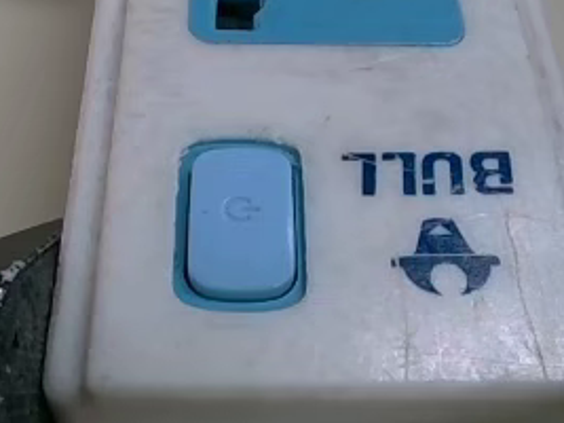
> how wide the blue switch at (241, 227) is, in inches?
About 0.5 in across.
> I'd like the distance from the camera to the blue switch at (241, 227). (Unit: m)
Estimated at 0.083 m.
